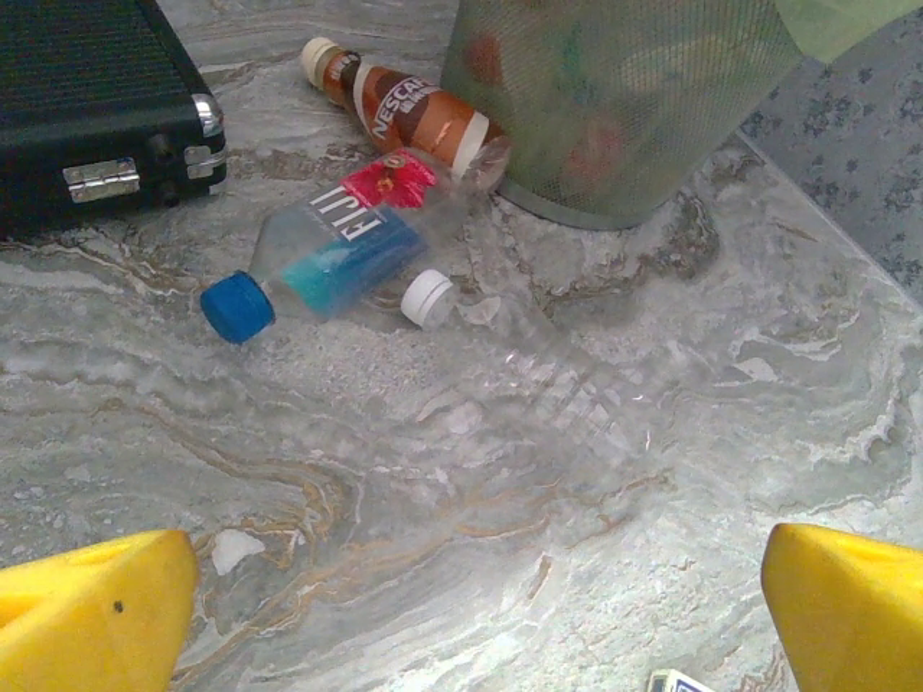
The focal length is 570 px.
1. Someone sharing the camera's viewpoint is told to glance toward the blue cap @ (235, 303). With 12 o'clock straight ahead, should they glance nearer 3 o'clock or 9 o'clock?
A. 9 o'clock B. 3 o'clock
A.
2. After turning this image 90 degrees to the left, is the blue cap @ (235, 303) in the top or bottom half?
A. top B. bottom
B.
3. If the blue cap @ (235, 303) and the blue-capped bottle @ (341, 241) were each packed in a box cut exactly to size, which box would the blue cap @ (235, 303) go into, the smaller box or the bigger box?
A. the bigger box B. the smaller box
B.
4. If you wanted to hide one of these under the other, which would go underneath, the blue-capped bottle @ (341, 241) or the blue cap @ (235, 303)?
A. the blue-capped bottle B. the blue cap
B.
5. Cropping slivers off the image's upper edge, which object is lost sooner, the orange-brown bottle @ (405, 111) or the blue-capped bottle @ (341, 241)?
A. the blue-capped bottle B. the orange-brown bottle
B.
6. If this photo were rotated 180 degrees, which would then sit nearer the top edge, the orange-brown bottle @ (405, 111) or the blue cap @ (235, 303)?
A. the blue cap B. the orange-brown bottle
A.
